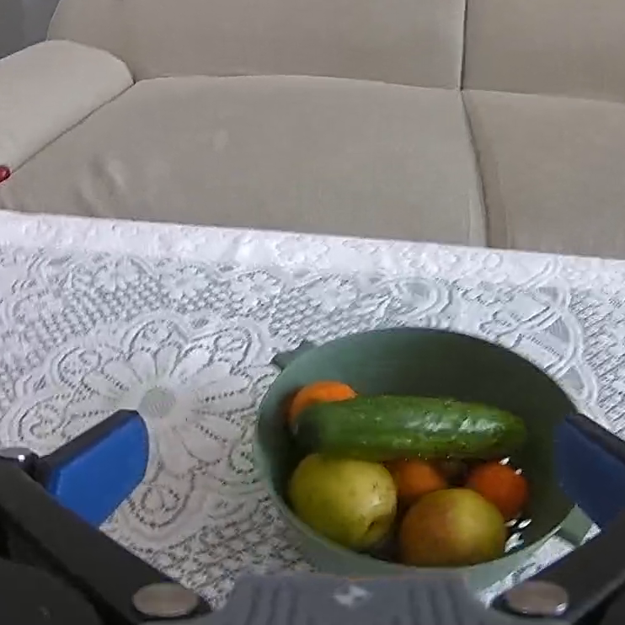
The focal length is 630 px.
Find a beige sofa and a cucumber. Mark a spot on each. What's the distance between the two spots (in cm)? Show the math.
Beige sofa: pixel (279, 139), depth ≈ 95.0 cm
Cucumber: pixel (413, 430), depth ≈ 36.0 cm
Offset in the image plane ≈ 32.6 cm
Depth offset = 95.0 - 36.0 = 59.0 cm
Distance = sqrt(offset in the image plane^2 + depth offset^2) = sqrt(32.6^2 + 59.0^2) = 67.4 cm
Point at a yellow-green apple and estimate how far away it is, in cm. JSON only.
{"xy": [342, 497], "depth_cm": 34.1}
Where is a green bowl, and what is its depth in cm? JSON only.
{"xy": [405, 345], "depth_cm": 43.8}
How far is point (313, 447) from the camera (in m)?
0.346
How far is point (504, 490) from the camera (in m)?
0.369
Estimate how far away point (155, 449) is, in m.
0.437
